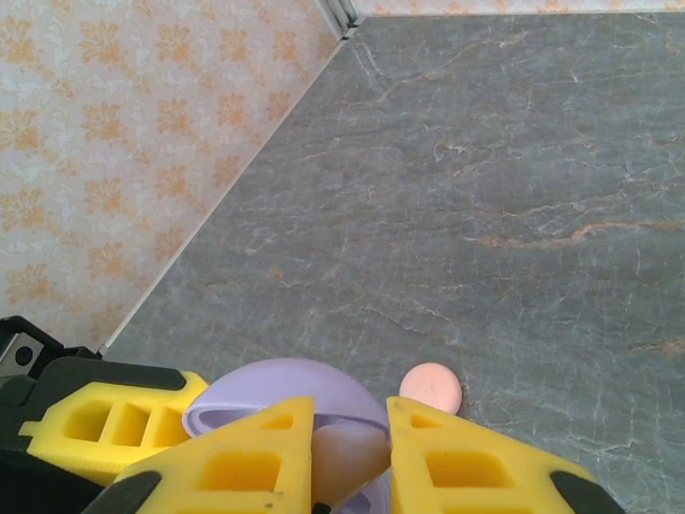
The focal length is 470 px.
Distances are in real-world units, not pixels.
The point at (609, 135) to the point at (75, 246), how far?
Approximately 64.2cm
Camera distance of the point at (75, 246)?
Approximately 62.7cm
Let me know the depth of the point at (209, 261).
Approximately 60.8cm
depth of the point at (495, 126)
Approximately 49.7cm
